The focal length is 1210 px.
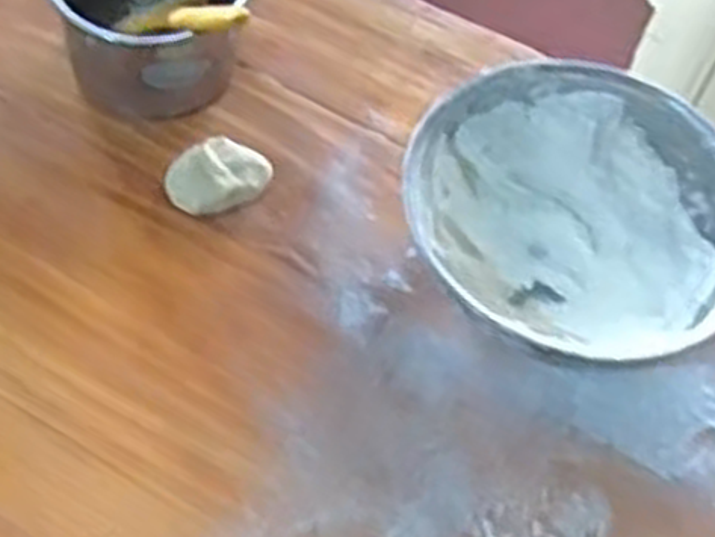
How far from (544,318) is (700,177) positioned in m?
0.133

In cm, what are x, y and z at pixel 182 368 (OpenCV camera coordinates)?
(-10.4, 5.9, 71.0)

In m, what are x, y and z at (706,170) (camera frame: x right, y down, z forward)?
(0.210, -0.061, 0.770)

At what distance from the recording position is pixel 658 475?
708 millimetres

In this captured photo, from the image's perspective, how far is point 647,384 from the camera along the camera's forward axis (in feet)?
2.425

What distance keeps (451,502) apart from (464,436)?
0.041 meters

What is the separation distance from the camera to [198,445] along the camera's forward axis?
685 millimetres

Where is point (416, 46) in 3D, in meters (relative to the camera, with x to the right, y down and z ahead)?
(0.041, -0.158, 0.862)

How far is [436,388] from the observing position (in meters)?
0.721

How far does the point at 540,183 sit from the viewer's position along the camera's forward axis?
786 mm

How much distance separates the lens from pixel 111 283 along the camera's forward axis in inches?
28.81

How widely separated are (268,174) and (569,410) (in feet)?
0.752

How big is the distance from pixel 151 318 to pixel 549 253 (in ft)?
0.821

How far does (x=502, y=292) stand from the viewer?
0.753m

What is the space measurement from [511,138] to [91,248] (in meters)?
0.274

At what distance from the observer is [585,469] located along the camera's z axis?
2.317 feet

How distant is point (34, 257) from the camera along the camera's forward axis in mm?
730
